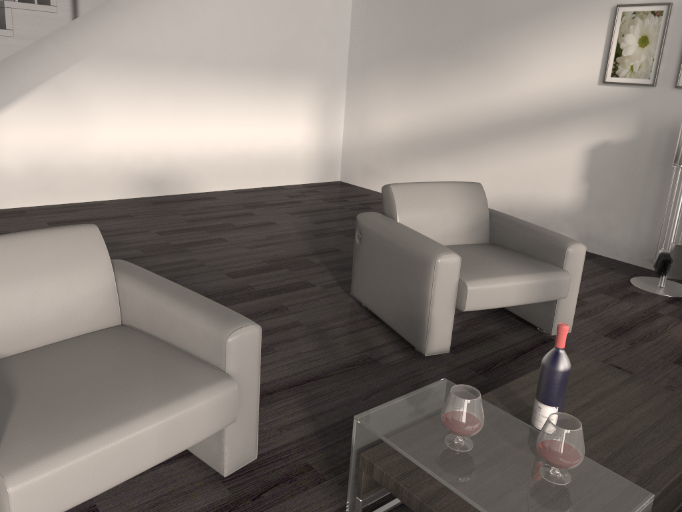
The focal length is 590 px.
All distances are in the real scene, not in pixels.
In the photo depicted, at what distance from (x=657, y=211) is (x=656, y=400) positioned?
2748 millimetres

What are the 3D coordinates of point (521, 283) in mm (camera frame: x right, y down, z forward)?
(862, 238, 2823)

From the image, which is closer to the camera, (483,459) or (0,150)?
(483,459)

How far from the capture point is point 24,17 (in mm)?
3857

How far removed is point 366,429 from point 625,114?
380 cm

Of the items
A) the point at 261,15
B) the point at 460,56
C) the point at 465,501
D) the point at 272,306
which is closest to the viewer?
the point at 465,501

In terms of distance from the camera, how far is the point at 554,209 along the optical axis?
16.7ft

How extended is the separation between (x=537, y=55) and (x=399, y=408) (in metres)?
4.13

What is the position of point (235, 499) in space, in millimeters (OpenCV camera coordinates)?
(-329, 827, 1839)

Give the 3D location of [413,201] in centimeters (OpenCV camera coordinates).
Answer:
(41, -18, 331)

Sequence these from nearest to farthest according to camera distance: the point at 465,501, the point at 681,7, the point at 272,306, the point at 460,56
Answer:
1. the point at 465,501
2. the point at 272,306
3. the point at 681,7
4. the point at 460,56

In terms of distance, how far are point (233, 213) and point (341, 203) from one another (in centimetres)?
120

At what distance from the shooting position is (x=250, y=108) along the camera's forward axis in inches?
245

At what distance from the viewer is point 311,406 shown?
2372 millimetres

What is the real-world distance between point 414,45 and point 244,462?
5.05m

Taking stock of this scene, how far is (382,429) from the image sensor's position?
1.65 meters

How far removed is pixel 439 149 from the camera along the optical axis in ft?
19.6

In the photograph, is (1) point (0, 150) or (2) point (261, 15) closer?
(1) point (0, 150)

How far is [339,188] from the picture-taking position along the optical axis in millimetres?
6800

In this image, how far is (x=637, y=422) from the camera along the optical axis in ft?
6.42

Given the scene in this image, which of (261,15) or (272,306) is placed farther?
(261,15)

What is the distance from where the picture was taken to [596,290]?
397 cm

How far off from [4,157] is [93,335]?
3.59 metres
